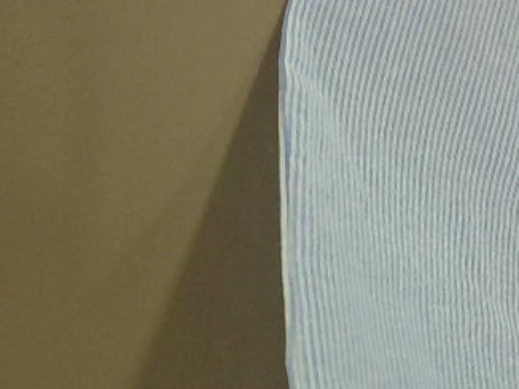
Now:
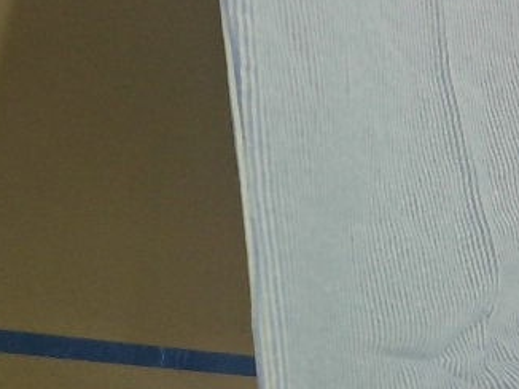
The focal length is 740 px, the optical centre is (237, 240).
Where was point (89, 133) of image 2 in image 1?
[204, 344]
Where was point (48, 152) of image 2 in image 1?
[151, 368]
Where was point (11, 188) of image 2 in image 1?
out of view
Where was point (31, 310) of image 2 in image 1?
out of view
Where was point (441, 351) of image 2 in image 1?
out of view
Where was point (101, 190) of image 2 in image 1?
out of view
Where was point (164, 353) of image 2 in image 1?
out of view
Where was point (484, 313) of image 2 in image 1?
out of view
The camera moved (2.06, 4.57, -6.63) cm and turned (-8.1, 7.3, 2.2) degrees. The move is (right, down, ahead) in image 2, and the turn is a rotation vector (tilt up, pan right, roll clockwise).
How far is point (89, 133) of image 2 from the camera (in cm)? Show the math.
Same point in image 1: (204, 344)
Lens distortion: small
Corrected for the turn = (204, 344) rotated by (8.1, -7.3, -2.2) degrees = (111, 242)
Parallax in y = 242 - 133 = 109 px
Pixels from centre = 242 - 240 = 2 px
Depth = (focal length × move down - pixels from centre × move ahead) / parallax = (740 × 4.57 - 2 × (-6.63)) / 109 = (3381.8 - (-13.26)) / 109 = 3395.06 / 109 = 31.1 cm
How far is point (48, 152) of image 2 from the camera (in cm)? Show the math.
Same point in image 1: (151, 368)
Lens distortion: small
Corrected for the turn = (151, 368) rotated by (8.1, -7.3, -2.2) degrees = (58, 269)
Parallax in y = 269 - 152 = 117 px
Pixels from centre = 269 - 240 = 29 px
Depth = (focal length × move down - pixels from centre × move ahead) / parallax = (740 × 4.57 - 29 × (-6.63)) / 117 = (3381.8 - (-192.27)) / 117 = 3574.07 / 117 = 30.5 cm
